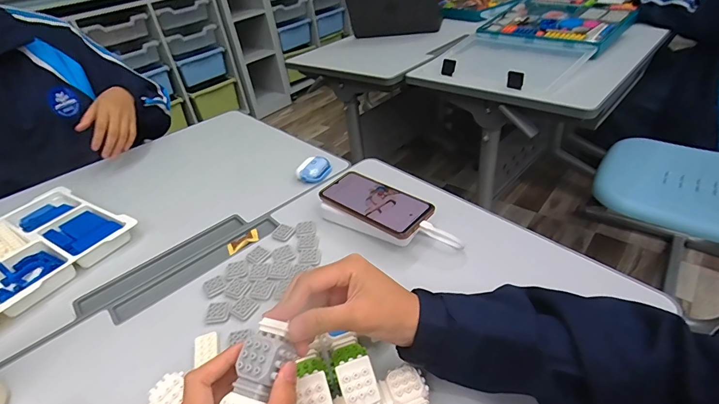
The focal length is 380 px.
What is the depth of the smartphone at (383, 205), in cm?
53.6
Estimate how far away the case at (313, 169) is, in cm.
67.7
